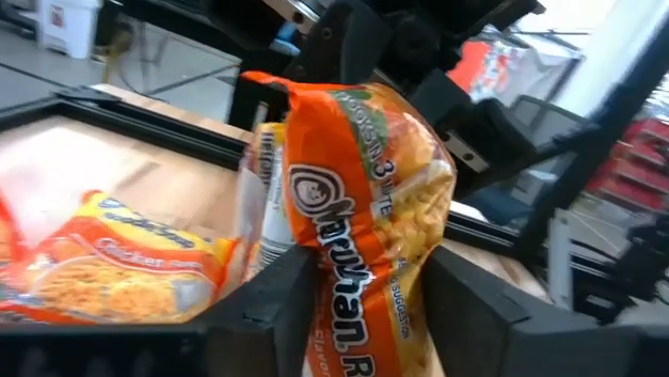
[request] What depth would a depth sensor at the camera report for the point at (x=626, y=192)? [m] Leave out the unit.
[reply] 3.73
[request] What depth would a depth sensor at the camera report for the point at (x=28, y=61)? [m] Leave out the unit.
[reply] 2.68
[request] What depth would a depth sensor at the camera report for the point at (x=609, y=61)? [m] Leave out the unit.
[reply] 3.53
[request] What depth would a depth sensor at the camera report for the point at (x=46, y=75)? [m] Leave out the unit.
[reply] 2.58
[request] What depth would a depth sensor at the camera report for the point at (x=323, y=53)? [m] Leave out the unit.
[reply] 0.16
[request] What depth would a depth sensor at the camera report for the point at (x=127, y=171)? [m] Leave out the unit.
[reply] 0.39
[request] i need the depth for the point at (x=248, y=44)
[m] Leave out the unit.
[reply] 0.18
